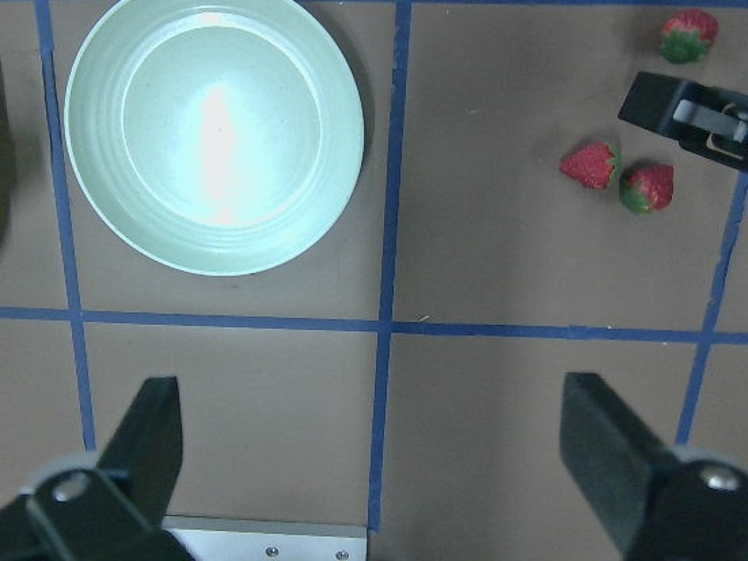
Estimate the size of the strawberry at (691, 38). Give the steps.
True span ≈ 2.8 cm
Edges: (666, 26), (709, 48)
Span in pixels = √((709 - 666)² + (48 - 26)²) = 48 px
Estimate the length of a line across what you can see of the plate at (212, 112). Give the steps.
True span ≈ 19.5 cm
Edges: (65, 124), (361, 124)
Span in pixels = 361 - 65 = 296 px
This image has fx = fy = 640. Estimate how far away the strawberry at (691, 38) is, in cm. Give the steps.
Distance = focal length · true span / span in pixels = 640 · 2.8 / 48 = 37.3 cm
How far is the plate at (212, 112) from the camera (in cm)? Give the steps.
Distance = focal length · true span / span in pixels = 640 · 19.5 / 296 = 42.2 cm
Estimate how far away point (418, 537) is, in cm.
54.4
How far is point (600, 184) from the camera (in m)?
0.409
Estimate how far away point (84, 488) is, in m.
0.098
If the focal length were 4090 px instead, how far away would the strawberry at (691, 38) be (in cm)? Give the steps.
Distance = focal length · true span / span in pixels = 4090 · 2.8 / 48 = 238.6 cm
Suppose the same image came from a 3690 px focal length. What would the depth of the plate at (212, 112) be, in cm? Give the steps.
Distance = focal length · true span / span in pixels = 3690 · 19.5 / 296 = 243.1 cm
